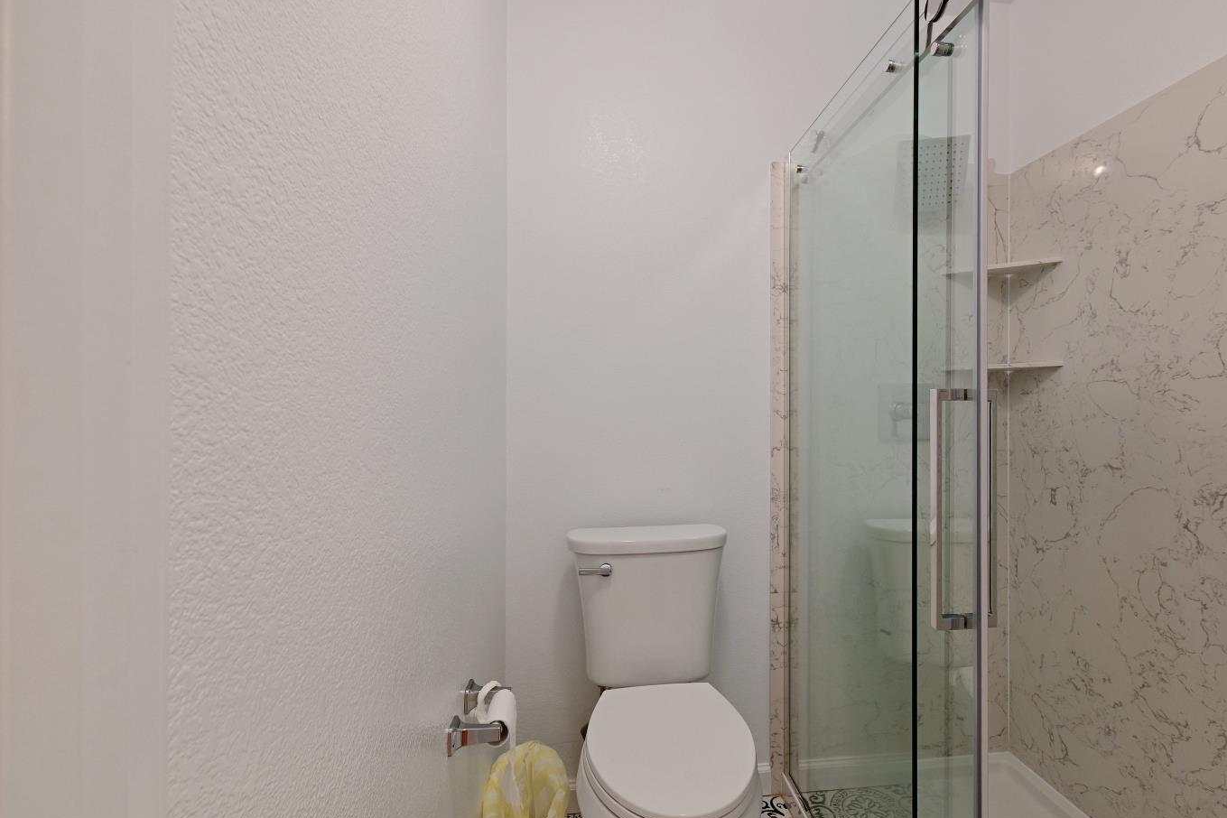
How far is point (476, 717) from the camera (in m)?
0.997
